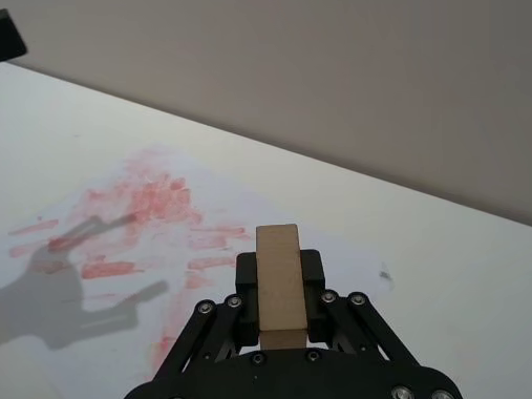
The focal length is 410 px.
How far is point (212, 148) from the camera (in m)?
0.438
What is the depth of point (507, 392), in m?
0.246
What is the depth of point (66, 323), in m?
0.290
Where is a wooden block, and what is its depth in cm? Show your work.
Position in the image: (283, 324)
Opposite edges: (258, 288), (302, 286)
Size in the image = √((302 - 258)² + (288 - 286)²) = 44 px
True size ≈ 1.6 cm
Distance = focal length × true size / size in the image = 410 × 1.6 / 44 = 14.9 cm
